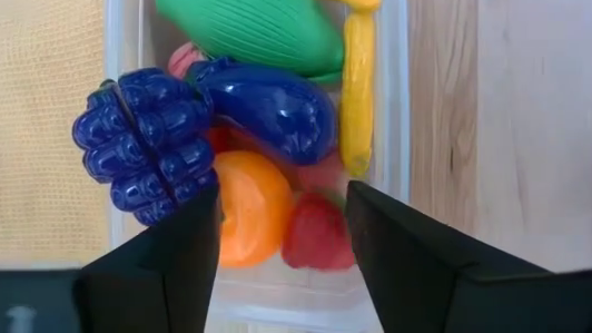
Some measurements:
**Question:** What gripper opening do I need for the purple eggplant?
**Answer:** 3cm.

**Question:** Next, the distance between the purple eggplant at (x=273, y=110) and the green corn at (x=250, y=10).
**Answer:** 4cm.

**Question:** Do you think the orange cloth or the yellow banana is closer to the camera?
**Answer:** The yellow banana.

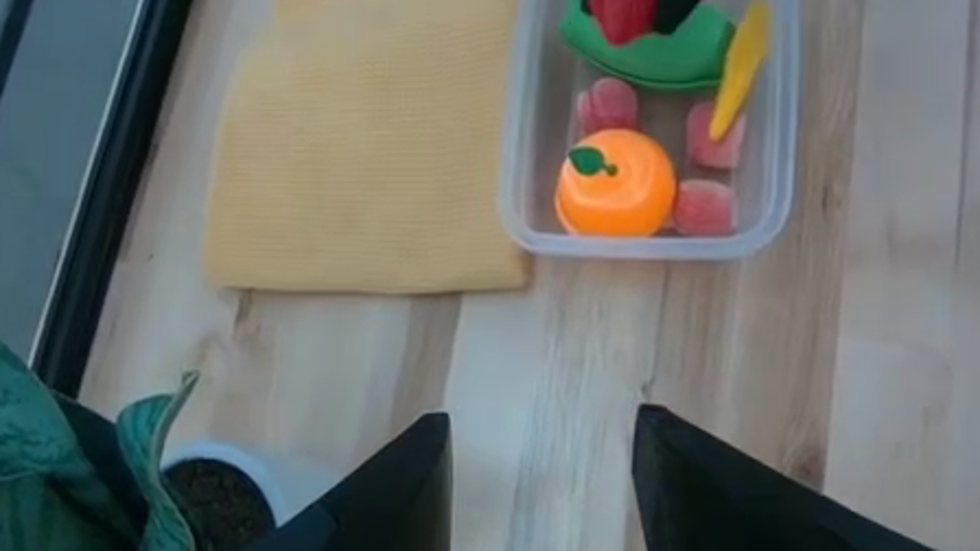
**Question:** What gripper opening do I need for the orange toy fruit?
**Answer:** 5cm.

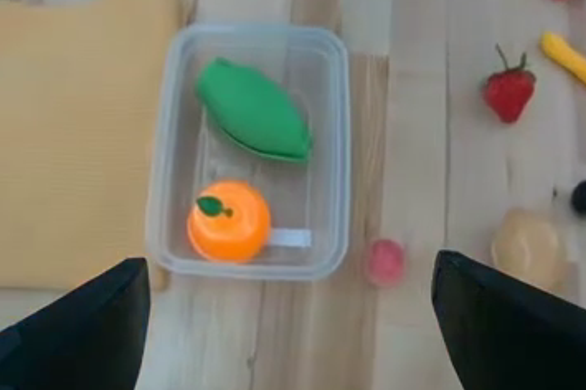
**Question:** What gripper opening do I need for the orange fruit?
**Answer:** 5cm.

